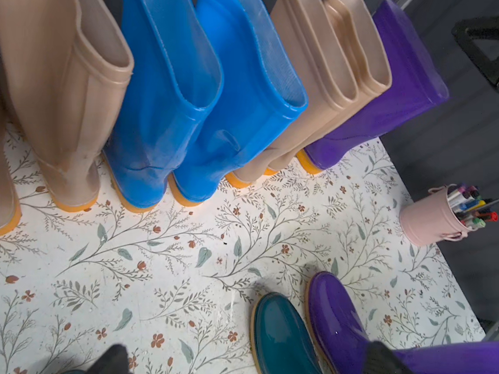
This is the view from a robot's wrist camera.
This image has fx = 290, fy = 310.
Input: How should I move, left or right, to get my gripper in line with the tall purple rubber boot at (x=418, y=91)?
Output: Right.
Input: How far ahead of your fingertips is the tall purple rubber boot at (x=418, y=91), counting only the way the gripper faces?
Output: 35 centimeters.
